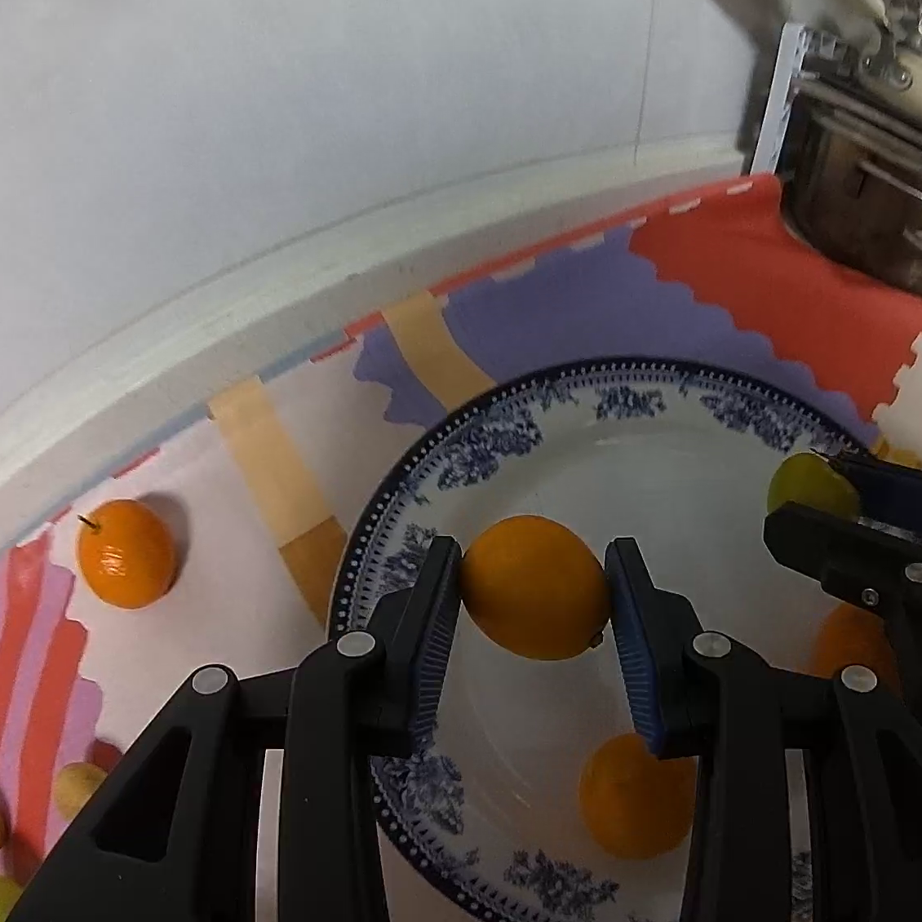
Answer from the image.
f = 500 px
Q1. Jaw opening for the large orange fruit near (536, 592)?
A1. 3.4 centimetres

Q2. Any idea how far the blue-patterned white plate near (667, 453) is from the green fruit near (804, 479)?
A2. 6.7 centimetres

Q3. Say the depth of the green fruit near (804, 479).
A3. 12.7 centimetres

